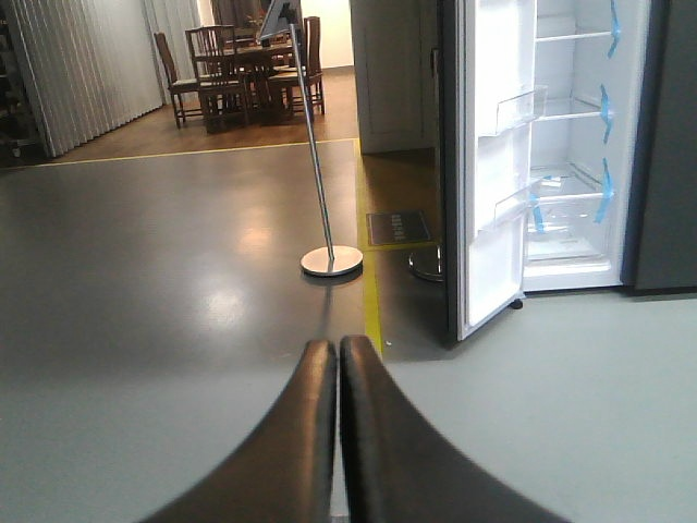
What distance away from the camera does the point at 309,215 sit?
116.71 inches

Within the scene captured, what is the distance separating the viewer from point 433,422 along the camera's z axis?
1385mm

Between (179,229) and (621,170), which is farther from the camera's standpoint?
(179,229)

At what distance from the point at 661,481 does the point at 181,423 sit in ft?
3.835

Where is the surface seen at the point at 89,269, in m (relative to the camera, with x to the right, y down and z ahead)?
(-1.172, 0.148, 2.592)

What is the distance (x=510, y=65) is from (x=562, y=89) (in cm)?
69.6

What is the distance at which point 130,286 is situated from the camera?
7.766 feet

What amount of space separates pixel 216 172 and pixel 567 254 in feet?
9.277

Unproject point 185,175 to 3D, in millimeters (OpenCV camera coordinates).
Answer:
(-1137, -479, 4109)

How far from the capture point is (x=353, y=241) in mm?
2554

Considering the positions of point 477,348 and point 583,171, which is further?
point 583,171

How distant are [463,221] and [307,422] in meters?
1.433

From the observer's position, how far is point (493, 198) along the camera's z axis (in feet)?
5.051

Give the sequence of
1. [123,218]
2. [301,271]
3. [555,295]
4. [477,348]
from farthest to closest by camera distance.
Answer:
[123,218] → [301,271] → [555,295] → [477,348]

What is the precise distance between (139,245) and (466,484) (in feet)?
9.623

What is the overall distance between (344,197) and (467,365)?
5.781 feet

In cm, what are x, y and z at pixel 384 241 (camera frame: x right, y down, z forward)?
(23.4, 1.2, 251.2)

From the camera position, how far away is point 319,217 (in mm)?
2912

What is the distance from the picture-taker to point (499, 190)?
1.559 m

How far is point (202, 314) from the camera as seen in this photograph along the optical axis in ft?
6.717

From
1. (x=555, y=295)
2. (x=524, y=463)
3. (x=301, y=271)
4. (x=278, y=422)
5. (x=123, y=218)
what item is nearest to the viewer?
(x=278, y=422)

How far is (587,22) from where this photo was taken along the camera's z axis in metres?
1.844

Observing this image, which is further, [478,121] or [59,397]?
[59,397]
